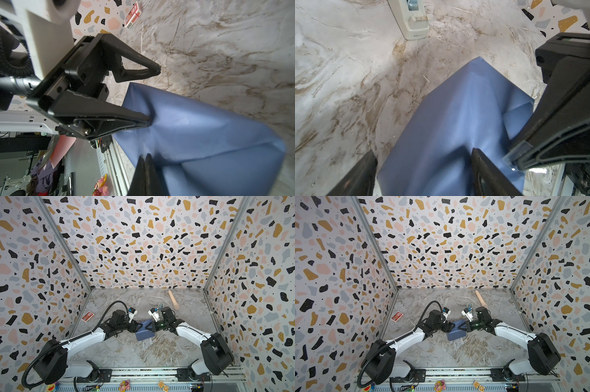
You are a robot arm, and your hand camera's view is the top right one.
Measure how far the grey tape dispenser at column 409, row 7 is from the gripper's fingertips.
0.253 metres, roughly.

